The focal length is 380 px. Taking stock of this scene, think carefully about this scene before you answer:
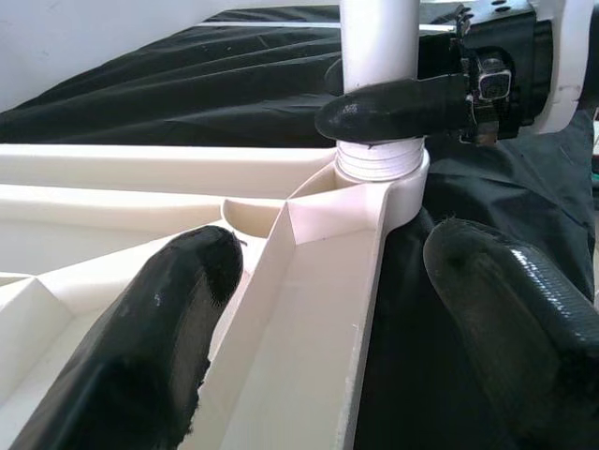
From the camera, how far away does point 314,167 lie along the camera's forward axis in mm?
239

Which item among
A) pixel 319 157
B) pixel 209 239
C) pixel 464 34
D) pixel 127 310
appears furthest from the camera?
pixel 319 157

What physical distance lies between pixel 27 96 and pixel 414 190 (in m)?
0.542

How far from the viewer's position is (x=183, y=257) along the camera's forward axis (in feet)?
0.251

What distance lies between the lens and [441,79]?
0.527 ft

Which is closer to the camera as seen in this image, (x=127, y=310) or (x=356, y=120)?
(x=127, y=310)

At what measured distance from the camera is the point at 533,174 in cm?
27.4

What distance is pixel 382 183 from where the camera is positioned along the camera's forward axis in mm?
197

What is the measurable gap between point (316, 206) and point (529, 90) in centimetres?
10.7

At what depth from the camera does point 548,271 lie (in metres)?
0.068

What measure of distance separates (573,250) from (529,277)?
19.1cm

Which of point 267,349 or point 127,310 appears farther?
point 267,349

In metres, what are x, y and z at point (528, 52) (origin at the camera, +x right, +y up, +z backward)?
(0.088, 0.067, -0.146)

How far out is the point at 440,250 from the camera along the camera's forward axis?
9.2cm

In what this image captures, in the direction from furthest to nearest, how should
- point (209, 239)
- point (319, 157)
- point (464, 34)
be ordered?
point (319, 157), point (464, 34), point (209, 239)

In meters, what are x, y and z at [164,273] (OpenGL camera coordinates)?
(-0.026, -0.009, -0.070)

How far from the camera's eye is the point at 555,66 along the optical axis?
0.146 m

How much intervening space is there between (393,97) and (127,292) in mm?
141

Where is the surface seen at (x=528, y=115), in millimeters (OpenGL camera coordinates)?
(97, 47, -162)

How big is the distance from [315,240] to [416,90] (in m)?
0.091

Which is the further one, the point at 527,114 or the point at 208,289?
the point at 527,114

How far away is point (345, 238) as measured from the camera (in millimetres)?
203

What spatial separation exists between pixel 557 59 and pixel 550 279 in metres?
0.121
